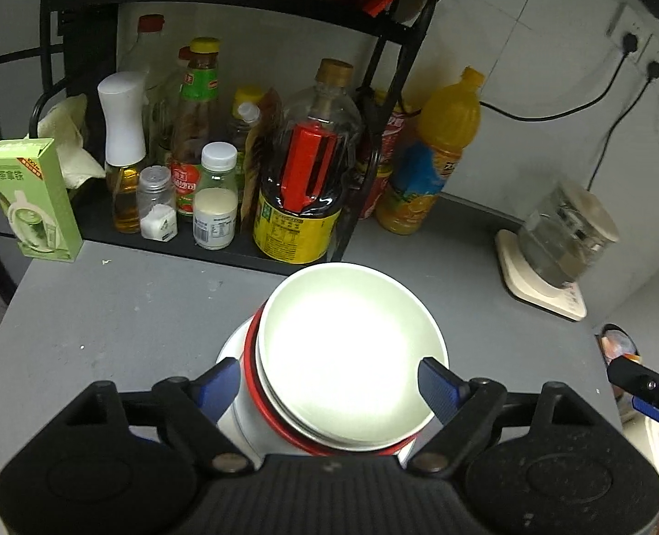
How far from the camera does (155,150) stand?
0.41 m

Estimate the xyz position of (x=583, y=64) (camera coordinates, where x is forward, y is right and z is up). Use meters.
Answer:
(0.373, 0.420, 0.343)

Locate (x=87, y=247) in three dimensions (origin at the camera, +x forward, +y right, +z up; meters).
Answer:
(0.373, -0.322, 0.029)

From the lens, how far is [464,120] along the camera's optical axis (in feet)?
1.31

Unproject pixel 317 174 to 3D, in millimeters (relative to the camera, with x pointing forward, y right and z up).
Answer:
(340, -12, 95)

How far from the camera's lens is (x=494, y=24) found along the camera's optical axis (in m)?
0.36

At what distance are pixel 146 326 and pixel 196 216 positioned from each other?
14.1 centimetres

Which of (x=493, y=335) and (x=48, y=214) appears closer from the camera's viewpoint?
(x=48, y=214)

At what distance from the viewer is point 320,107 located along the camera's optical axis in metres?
0.30

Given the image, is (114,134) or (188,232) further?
(188,232)

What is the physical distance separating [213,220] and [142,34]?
275 mm

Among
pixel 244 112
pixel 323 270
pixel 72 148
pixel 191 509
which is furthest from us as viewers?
pixel 72 148

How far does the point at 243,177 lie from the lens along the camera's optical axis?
0.38 meters

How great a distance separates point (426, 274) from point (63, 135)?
58.1cm

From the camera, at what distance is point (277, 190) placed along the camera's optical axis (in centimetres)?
36.2

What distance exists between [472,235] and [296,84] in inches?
16.81

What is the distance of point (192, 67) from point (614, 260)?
1.06 metres

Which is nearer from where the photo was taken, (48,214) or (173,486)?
(173,486)

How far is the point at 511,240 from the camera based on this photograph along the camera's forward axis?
60.3 cm

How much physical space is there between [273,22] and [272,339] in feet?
1.34

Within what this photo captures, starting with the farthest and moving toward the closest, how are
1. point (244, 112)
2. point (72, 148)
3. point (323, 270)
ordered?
point (72, 148) > point (244, 112) > point (323, 270)

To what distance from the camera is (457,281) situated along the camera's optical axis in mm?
526

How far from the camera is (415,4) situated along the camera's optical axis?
334mm
